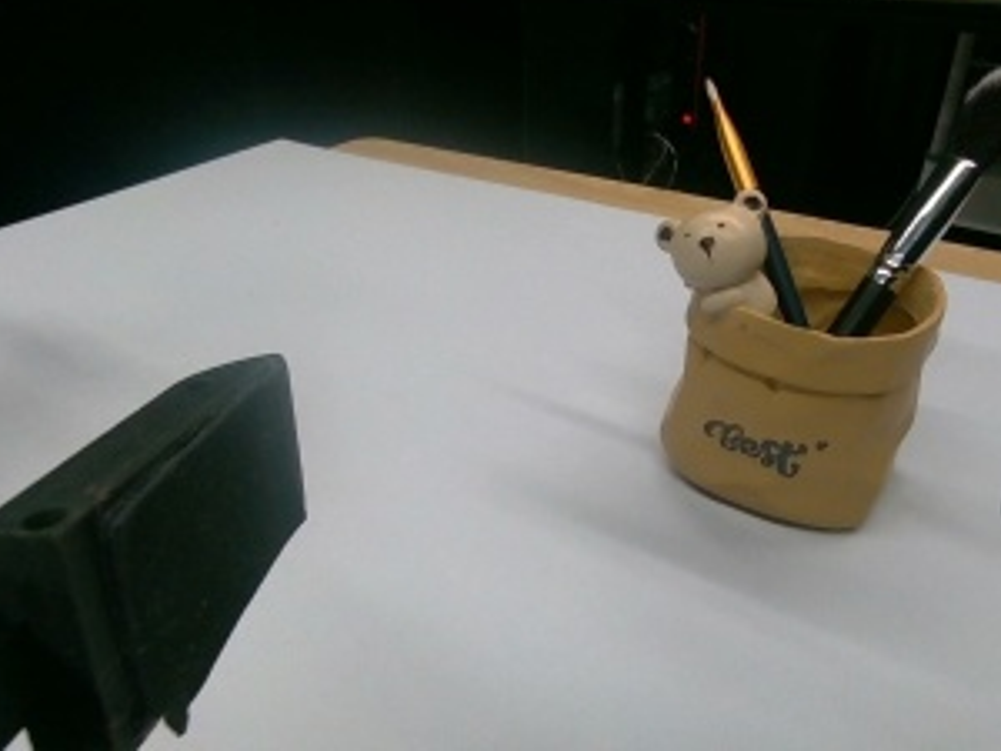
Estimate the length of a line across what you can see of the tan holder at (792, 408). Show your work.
True span ≈ 9.6 cm
Edges: (759, 510), (838, 245)
Span in pixels = √((838 - 759)² + (510 - 245)²) = 277 px
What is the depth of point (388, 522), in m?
0.253
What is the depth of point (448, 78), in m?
1.557
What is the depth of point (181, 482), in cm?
6.7
